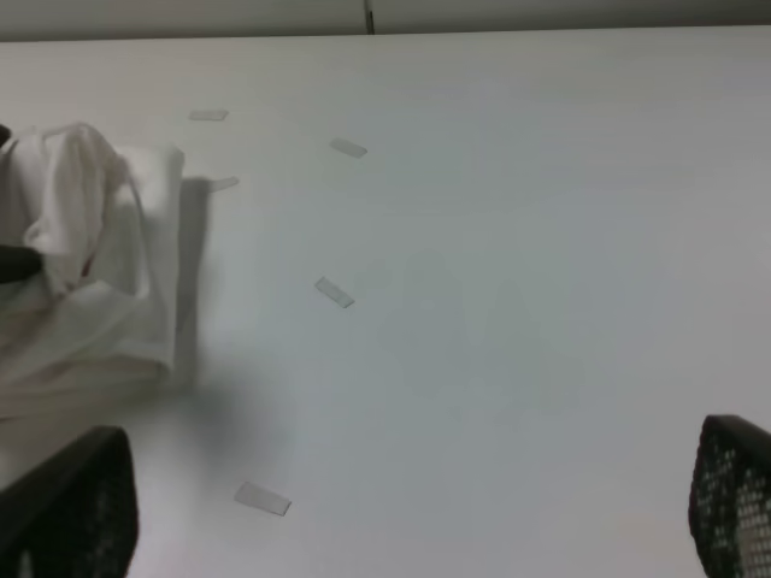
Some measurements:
With 0.2 meters more along my pointing direction, would I still be short of the white short sleeve at (98, 266)?

yep

Do I correct left or right to get aligned with the white short sleeve at (98, 266)?

left

